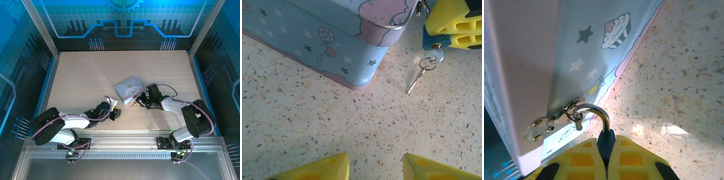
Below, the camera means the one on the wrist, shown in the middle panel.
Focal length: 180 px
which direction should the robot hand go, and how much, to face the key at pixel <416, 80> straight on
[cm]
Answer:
That's 4.0 cm right and 0.9 cm up.
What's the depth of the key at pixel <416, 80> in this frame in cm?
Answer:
Roughly 17.6 cm from the viewpoint.
